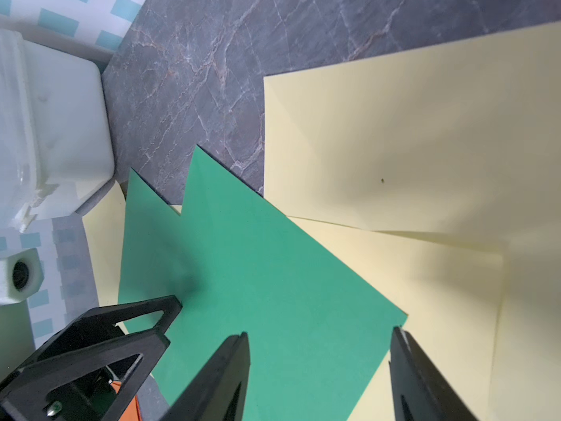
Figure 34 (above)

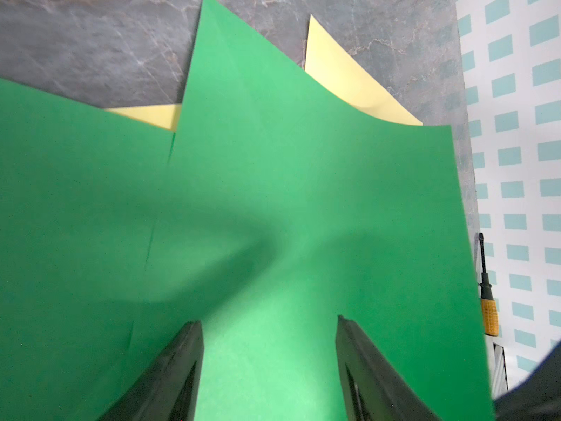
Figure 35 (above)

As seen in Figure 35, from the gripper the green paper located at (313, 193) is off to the right.
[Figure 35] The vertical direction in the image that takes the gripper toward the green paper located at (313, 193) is up.
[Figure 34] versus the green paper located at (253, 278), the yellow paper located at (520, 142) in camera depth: closer
